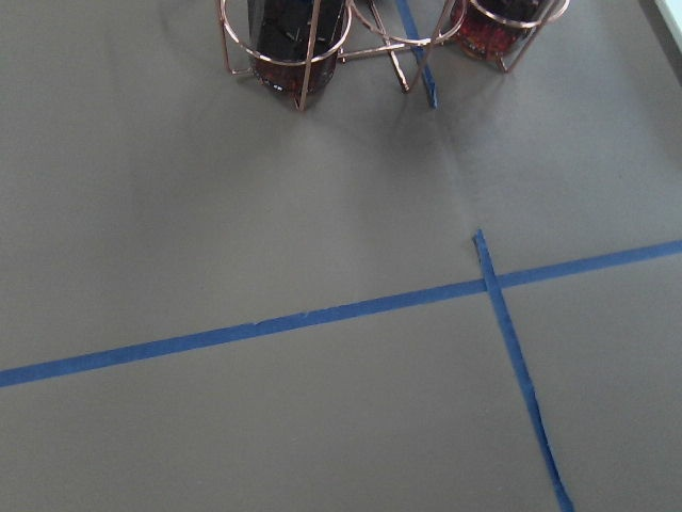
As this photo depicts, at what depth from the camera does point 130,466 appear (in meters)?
0.284

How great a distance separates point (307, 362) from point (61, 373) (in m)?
0.147

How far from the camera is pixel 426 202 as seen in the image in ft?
1.178

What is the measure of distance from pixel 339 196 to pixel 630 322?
224 millimetres

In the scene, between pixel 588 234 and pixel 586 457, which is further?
pixel 588 234

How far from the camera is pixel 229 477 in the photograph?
0.948ft

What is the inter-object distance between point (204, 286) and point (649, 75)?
16.03 inches

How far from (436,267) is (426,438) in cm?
11.3

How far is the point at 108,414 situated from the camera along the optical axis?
29.1 centimetres

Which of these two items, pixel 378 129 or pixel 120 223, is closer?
pixel 120 223

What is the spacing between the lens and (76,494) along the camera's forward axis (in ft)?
0.908

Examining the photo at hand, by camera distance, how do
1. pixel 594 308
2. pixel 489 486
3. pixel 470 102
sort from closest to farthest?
1. pixel 489 486
2. pixel 594 308
3. pixel 470 102

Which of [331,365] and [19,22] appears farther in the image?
[19,22]

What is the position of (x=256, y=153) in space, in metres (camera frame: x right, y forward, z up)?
(-0.061, 0.355, 0.076)

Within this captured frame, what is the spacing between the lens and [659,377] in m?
0.340

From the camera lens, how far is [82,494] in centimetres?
27.7

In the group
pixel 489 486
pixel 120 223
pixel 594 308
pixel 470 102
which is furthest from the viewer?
pixel 470 102

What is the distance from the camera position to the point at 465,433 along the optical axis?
0.313 m

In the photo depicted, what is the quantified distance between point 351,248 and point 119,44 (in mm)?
231

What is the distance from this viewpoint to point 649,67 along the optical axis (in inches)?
16.75

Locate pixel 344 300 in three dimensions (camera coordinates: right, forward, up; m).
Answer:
(0.002, 0.330, -0.027)

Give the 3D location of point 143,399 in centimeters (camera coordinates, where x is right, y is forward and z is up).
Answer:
(-11.8, 29.6, -8.4)

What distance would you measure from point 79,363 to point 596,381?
332 mm
